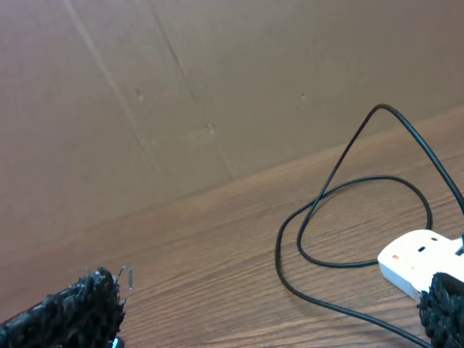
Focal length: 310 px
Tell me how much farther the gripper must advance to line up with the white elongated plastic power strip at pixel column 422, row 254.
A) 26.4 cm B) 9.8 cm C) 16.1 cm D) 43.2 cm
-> C
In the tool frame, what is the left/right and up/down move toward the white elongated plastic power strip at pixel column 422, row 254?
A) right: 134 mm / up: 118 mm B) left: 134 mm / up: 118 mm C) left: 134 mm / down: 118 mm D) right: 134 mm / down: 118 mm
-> D
